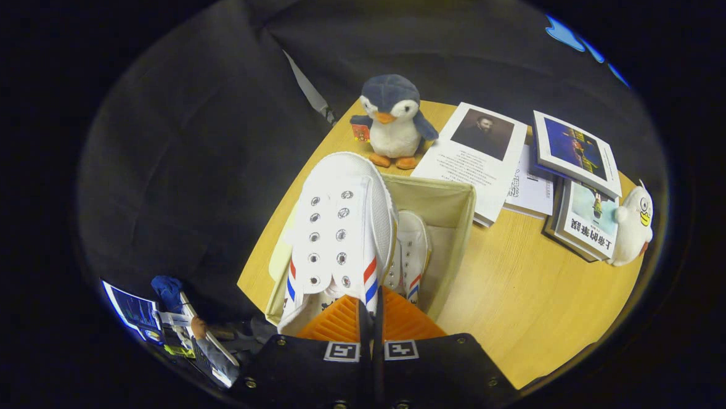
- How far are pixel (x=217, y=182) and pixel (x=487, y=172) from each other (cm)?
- ~86.0 cm.
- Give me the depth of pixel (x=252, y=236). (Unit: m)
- ~0.878 m.
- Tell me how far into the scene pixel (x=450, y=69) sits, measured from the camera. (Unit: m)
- ~0.417 m.
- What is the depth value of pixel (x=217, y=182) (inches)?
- ~25.4 in.
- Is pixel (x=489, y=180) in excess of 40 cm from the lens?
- Nope.
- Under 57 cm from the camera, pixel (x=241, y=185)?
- Nope.
